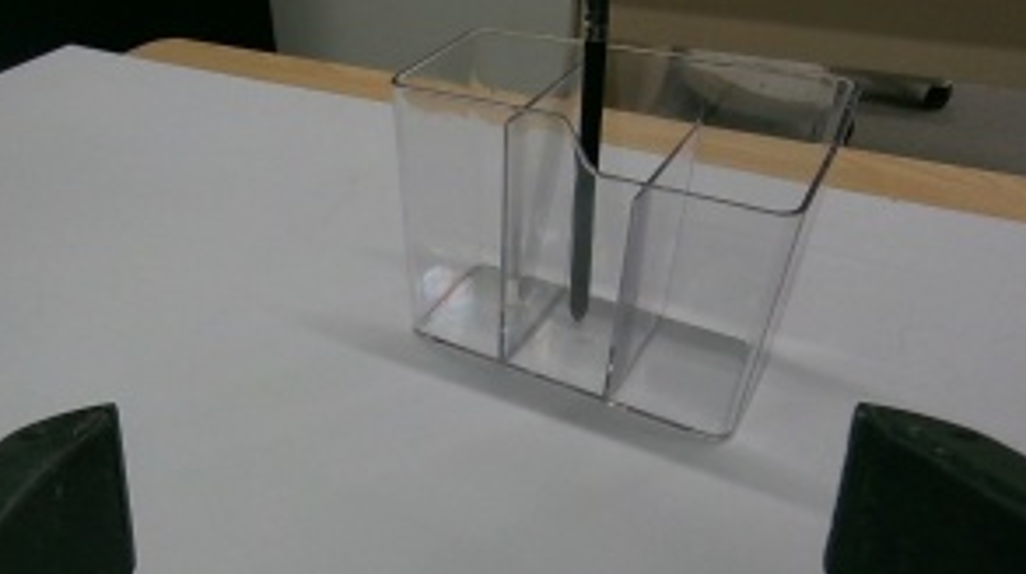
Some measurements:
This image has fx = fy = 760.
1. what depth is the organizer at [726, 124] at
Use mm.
roughly 245 mm
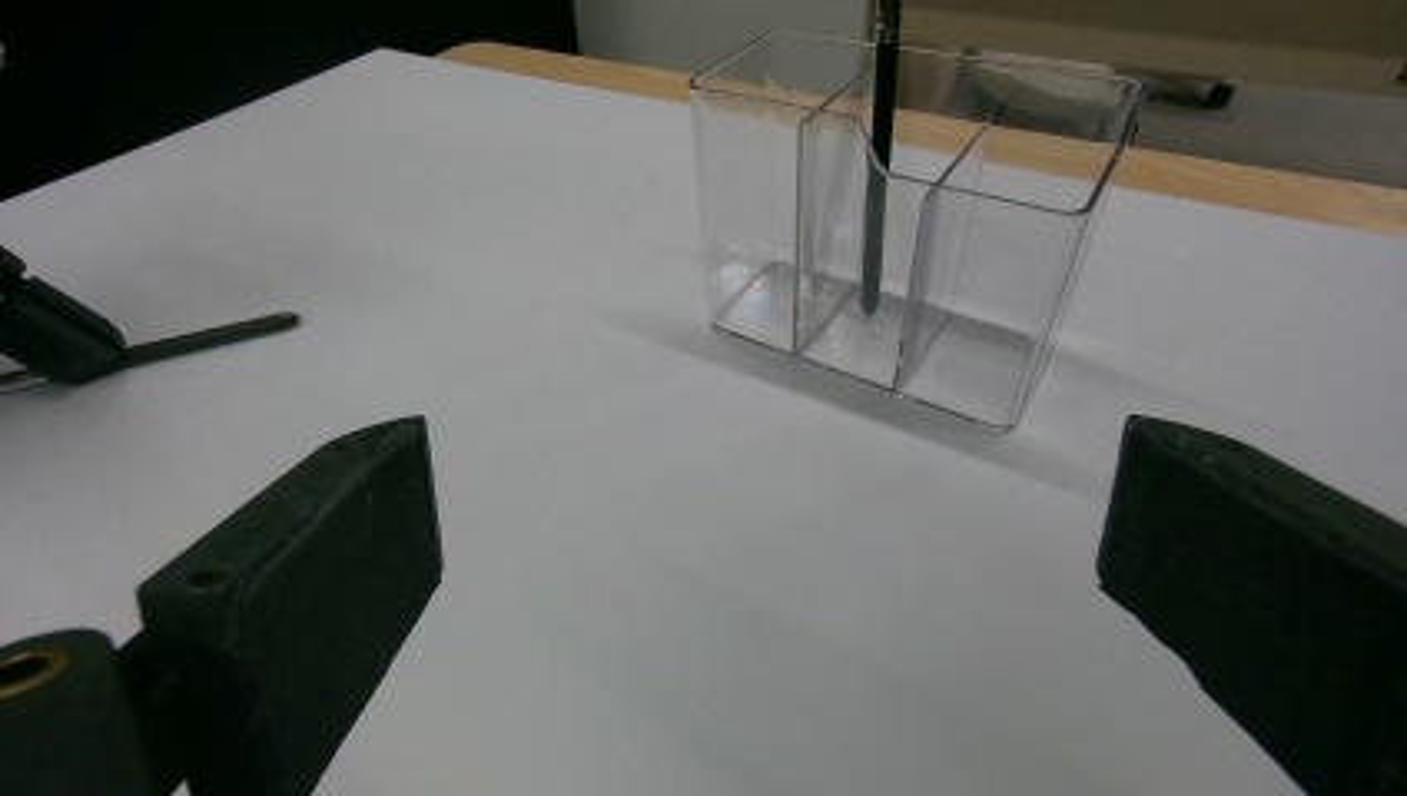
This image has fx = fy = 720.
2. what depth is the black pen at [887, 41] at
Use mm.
roughly 238 mm
